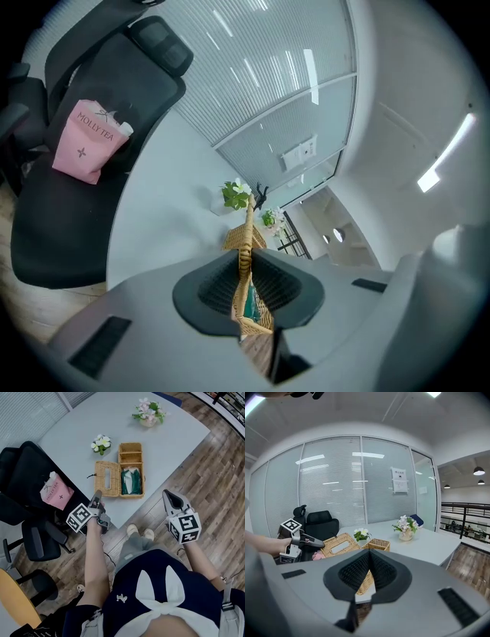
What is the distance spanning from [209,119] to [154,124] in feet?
1.214

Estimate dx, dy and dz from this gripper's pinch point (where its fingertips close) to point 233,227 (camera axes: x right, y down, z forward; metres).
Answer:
(-0.049, 0.081, 0.346)

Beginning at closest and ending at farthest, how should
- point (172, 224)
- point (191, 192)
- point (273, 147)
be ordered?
point (172, 224)
point (191, 192)
point (273, 147)

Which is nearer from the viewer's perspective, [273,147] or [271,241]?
[271,241]

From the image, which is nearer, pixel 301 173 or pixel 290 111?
pixel 290 111

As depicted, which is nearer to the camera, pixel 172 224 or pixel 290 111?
pixel 172 224

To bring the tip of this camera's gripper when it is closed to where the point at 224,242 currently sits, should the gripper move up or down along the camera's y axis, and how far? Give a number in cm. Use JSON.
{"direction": "down", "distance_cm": 9.5}

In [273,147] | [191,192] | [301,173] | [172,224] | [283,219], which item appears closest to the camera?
[172,224]

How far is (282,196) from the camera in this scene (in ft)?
6.744

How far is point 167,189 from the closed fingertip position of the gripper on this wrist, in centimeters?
25.0

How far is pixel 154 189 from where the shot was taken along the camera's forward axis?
0.712ft

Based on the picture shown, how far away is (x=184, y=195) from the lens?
303 mm

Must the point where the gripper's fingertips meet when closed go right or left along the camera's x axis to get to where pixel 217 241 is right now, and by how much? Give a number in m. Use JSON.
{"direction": "left", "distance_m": 0.086}

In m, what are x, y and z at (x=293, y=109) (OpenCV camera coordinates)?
(0.418, -0.716, 0.803)

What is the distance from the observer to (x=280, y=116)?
0.822m

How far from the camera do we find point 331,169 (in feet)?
6.500

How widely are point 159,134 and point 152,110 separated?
0.259m

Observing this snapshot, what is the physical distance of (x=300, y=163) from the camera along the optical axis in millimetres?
1398

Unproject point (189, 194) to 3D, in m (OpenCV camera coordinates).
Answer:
(-0.161, 0.001, 0.327)

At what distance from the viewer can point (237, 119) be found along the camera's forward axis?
2.457 ft

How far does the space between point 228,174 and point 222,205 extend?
49.1 cm

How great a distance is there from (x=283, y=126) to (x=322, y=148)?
0.779m

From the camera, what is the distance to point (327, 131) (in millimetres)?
1103

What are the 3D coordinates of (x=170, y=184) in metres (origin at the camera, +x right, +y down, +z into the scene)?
(-0.191, -0.025, 0.270)

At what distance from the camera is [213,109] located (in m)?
0.638

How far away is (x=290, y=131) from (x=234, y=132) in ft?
1.768

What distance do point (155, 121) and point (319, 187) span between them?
2.847 metres
